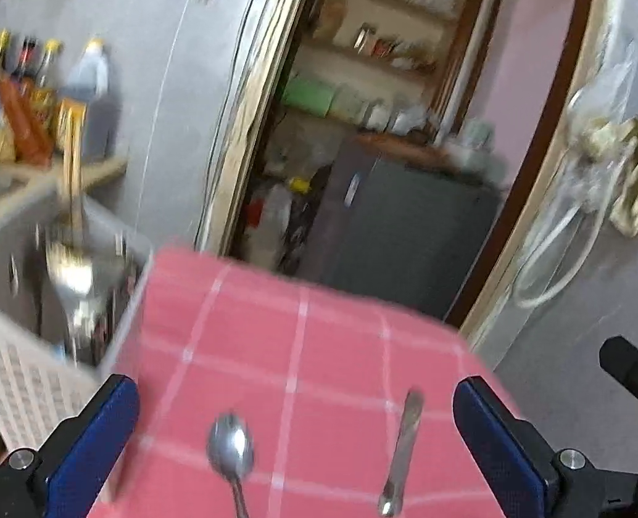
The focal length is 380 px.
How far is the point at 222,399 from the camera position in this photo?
1.013 ft

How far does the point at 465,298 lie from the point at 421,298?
328 mm

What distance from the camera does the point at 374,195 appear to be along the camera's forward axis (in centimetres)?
117.1

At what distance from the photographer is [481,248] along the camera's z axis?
50.75 inches

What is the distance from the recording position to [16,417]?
13.6 cm

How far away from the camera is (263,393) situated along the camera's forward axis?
33.0 centimetres

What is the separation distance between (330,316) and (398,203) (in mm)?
815

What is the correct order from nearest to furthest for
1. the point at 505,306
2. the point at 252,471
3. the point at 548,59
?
the point at 252,471 → the point at 505,306 → the point at 548,59

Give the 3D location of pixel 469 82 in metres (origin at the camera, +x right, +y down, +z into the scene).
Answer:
(0.774, -0.894, 1.681)

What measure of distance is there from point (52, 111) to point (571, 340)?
1267mm

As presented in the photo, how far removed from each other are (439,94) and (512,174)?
2.751 ft

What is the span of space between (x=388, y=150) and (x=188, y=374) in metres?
1.045

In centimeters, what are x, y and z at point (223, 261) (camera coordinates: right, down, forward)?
(-12.9, 0.4, 50.7)

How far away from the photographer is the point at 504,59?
1.394 metres

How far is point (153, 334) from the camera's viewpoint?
1.131 ft

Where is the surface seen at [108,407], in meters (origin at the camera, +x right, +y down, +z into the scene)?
(-0.054, 0.038, 0.082)

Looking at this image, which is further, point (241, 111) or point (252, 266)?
point (252, 266)

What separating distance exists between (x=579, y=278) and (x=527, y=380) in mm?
290

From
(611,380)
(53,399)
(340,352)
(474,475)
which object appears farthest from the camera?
(611,380)

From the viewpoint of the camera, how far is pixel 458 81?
176.4 cm

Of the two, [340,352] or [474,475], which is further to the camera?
[340,352]

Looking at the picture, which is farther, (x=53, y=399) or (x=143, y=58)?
(x=143, y=58)

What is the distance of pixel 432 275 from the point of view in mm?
1315
